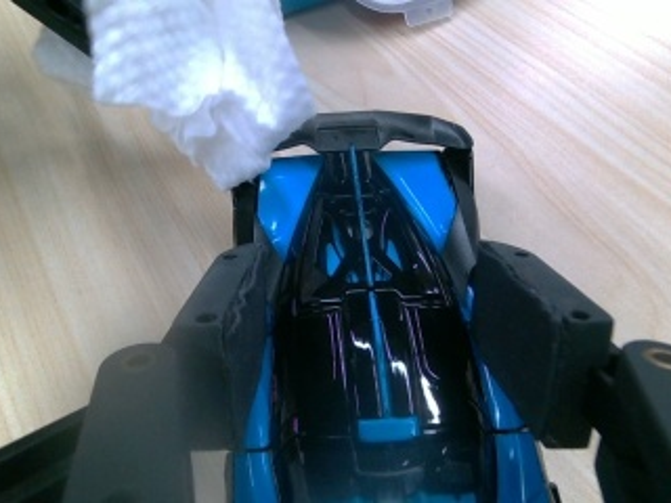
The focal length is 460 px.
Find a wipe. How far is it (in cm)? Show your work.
Pixel: (193, 57)
Edges: (95, 94), (309, 94)
Apparent span = 309 − 95 = 214 px
Actual span ≈ 5.1 cm
Distance from the camera = focal length × actual span / apparent span = 460 × 5.1 / 214 = 11.0 cm
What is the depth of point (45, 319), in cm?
13.5
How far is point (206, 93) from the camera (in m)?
0.11
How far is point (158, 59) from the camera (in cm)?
10.8
